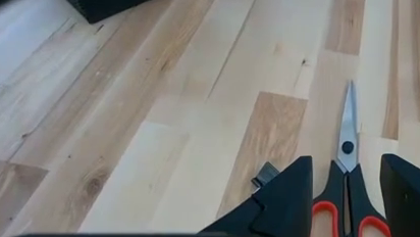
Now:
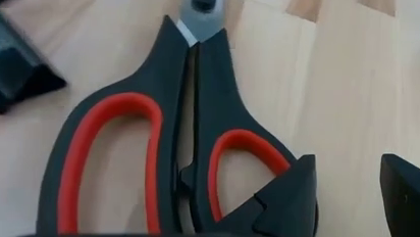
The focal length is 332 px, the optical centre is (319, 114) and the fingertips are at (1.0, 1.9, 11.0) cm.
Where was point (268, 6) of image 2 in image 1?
[372, 135]
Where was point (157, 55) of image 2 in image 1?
[330, 182]
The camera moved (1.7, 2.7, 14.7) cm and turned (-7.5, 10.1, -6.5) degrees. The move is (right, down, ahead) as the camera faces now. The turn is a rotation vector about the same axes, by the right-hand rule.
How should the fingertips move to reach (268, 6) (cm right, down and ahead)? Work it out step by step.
In image 1: (372, 135)
Lens distortion: small
Corrected for the turn = (372, 135) rotated by (7.5, -10.1, 6.5) degrees = (313, 94)
Disparity in y = 94 - 6 = 88 px
Pixels from centre = 94 - 114 = -20 px
Depth = (focal length * move down - pixels from centre * move ahead) / disparity = (332 * 2.7 - (-20) * 14.7) / 88 = (896.4 - (-294)) / 88 = 1190.4 / 88 = 13.5 cm
Right of the camera = (x - centre x) * depth / focal length = (268 - 319) * 13.5 / 332 = -2.1 cm
Down from the camera = (y - centre y) * depth / focal length = (6 - 114) * 13.5 / 332 = -4.4 cm
From the fingertips = (right, down, depth) - fingertips = (-2.1, -4.4, 13.5) - (1.0, 1.9, 11.0) = (-3.1, -6.3, 2.5) cm
Would closing now pinch that exact spot? no
